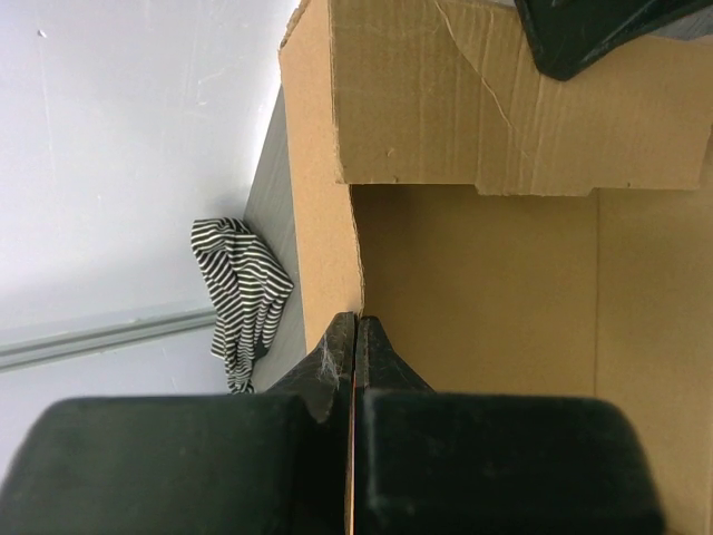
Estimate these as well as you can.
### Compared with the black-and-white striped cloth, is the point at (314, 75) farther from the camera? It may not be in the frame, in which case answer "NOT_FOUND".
no

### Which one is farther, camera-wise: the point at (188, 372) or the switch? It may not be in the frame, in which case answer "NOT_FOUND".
NOT_FOUND

